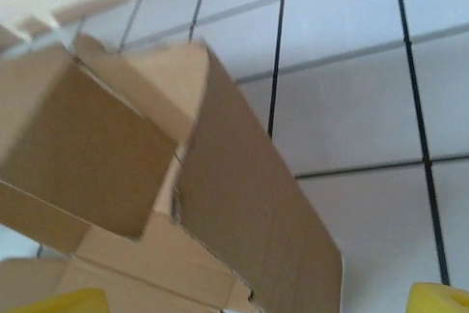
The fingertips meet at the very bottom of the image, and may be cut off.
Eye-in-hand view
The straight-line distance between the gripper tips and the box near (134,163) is 3 inches.
